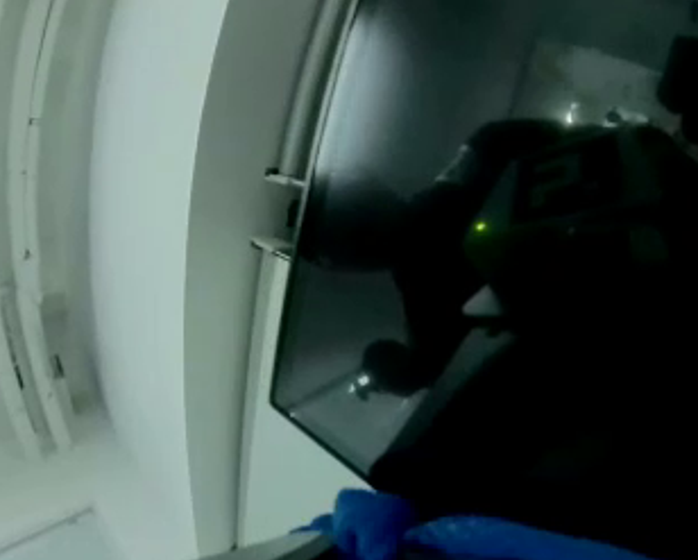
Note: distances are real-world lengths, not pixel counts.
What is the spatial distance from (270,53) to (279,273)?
42.8cm

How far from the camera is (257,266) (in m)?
0.786

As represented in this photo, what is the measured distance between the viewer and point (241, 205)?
0.705 m

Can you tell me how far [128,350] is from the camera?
3.428ft

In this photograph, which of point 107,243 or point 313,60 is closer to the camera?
point 313,60

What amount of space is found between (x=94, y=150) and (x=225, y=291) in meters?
1.021

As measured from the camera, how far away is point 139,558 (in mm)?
1003

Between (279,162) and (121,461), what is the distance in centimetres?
169.7

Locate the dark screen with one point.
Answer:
(574, 221)

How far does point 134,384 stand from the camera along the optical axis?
1050 millimetres

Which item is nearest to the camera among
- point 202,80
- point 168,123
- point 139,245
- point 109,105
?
point 202,80

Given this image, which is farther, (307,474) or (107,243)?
(107,243)

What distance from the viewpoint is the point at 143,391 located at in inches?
38.51

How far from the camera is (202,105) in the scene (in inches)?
22.68

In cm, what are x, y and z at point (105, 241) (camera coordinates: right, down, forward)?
(-85.1, -17.0, 110.8)

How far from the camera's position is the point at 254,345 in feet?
2.639

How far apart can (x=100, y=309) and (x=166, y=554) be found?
106.6 cm

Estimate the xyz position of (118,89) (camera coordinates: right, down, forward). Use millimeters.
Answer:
(-701, -618, 943)
